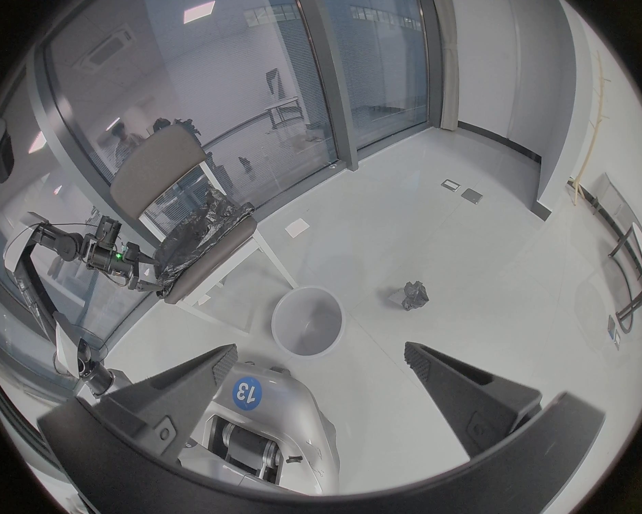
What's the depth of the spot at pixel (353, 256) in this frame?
around 34.8 inches
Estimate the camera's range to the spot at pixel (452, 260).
around 28.9 inches
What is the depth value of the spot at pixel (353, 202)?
around 44.4 inches
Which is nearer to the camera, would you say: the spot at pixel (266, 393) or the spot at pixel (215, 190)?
the spot at pixel (266, 393)
